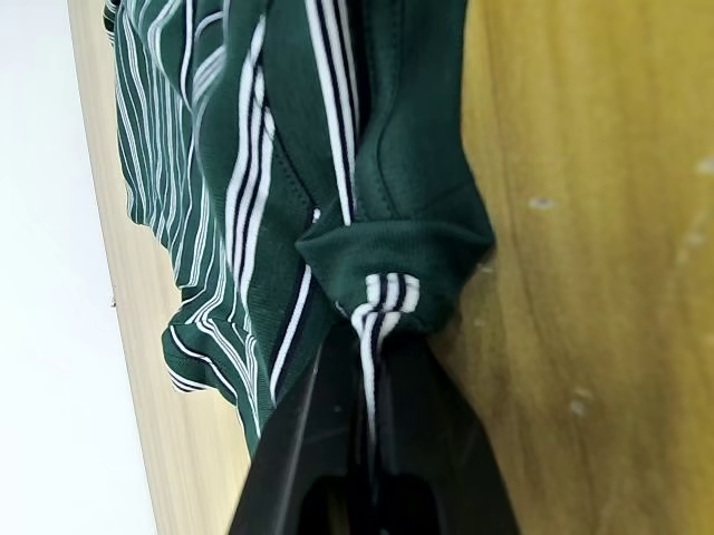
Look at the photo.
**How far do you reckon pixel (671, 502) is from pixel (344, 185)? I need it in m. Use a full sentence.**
The distance of pixel (671, 502) from pixel (344, 185) is about 0.091 m.

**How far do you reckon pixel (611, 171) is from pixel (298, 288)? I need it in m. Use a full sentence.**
The distance of pixel (611, 171) from pixel (298, 288) is about 0.074 m.

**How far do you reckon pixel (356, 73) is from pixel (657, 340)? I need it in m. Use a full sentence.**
The distance of pixel (356, 73) from pixel (657, 340) is about 0.080 m.

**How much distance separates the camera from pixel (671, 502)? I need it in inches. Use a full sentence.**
The depth of pixel (671, 502) is 2.5 in.

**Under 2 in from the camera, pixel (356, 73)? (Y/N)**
N

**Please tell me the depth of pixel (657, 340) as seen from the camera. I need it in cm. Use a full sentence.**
Pixel (657, 340) lies at roughly 6.1 cm from the camera.

